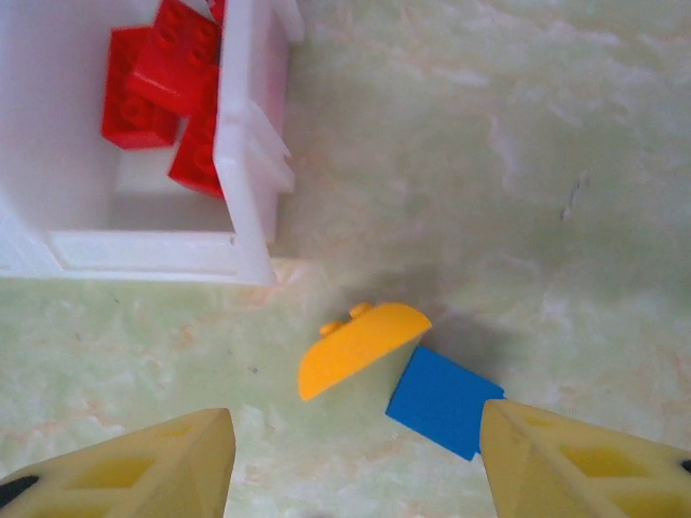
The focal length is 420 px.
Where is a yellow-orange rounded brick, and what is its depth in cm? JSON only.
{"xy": [362, 345], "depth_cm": 17.8}
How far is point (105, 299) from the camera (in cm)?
23.7
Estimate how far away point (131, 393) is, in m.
0.225
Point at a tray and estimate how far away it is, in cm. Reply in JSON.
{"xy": [251, 162], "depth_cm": 16.4}
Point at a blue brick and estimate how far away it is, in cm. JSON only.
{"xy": [443, 401], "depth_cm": 17.0}
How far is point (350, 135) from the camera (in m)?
0.228
